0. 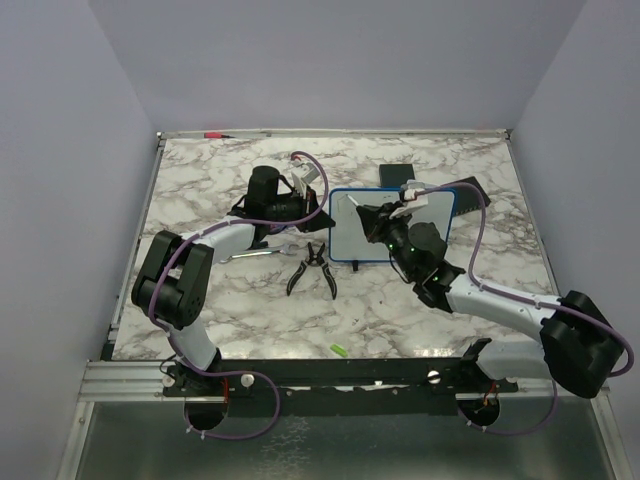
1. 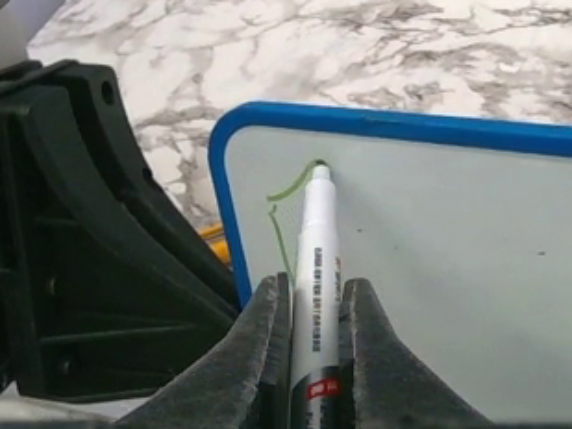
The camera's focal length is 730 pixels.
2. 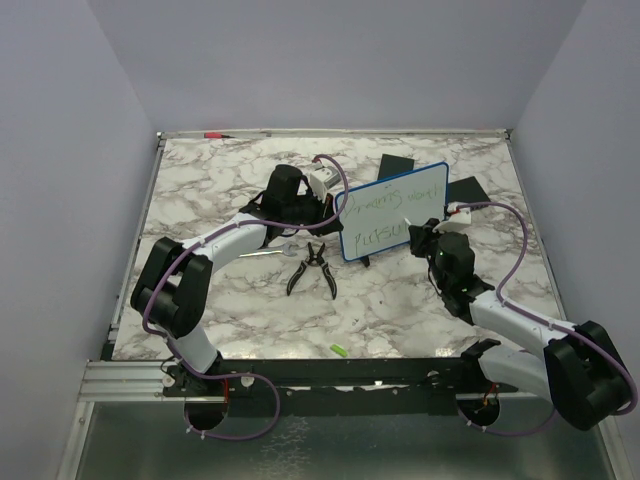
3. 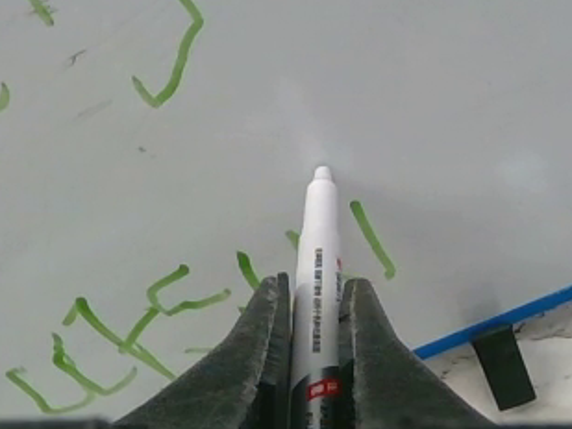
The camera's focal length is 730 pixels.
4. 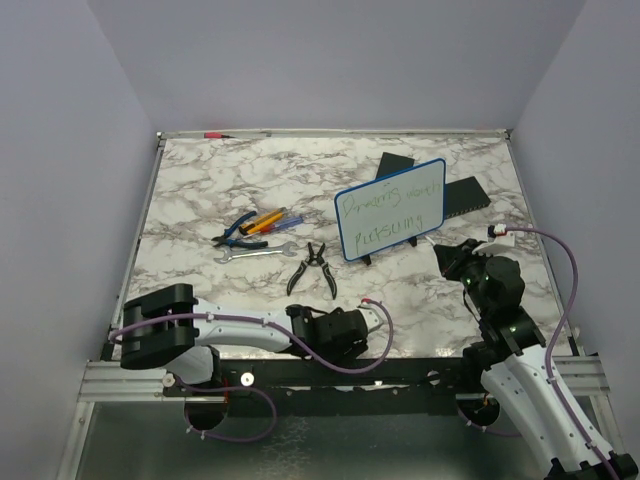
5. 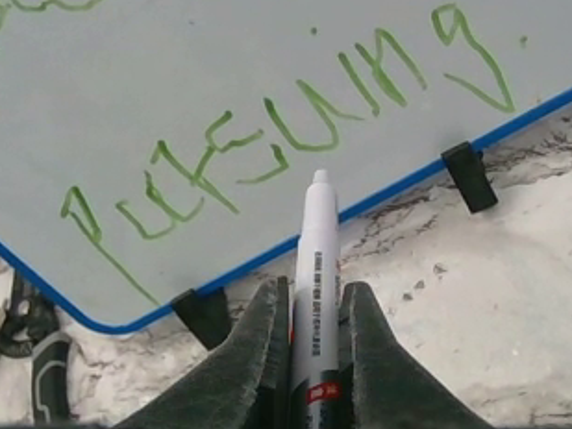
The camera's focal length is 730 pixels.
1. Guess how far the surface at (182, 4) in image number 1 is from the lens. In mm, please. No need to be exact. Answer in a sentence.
The surface at (182, 4) in image number 1 appears at a camera distance of 683 millimeters.
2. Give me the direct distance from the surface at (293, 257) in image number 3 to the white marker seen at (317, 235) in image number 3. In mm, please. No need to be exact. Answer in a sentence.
In the real scene, the surface at (293, 257) in image number 3 and the white marker seen at (317, 235) in image number 3 are separated by 46 millimeters, point to point.
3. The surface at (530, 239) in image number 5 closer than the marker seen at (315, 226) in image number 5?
no
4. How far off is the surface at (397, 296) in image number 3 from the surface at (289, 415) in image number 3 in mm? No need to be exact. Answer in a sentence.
The distance of the surface at (289, 415) in image number 3 from the surface at (397, 296) in image number 3 is about 115 millimeters.
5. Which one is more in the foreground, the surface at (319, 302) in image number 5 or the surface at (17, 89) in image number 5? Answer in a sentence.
Between the surface at (319, 302) in image number 5 and the surface at (17, 89) in image number 5, the one closer to the camera is the surface at (319, 302) in image number 5.
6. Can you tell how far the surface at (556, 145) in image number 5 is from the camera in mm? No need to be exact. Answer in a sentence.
The surface at (556, 145) in image number 5 has a depth from the camera of 307 millimeters.
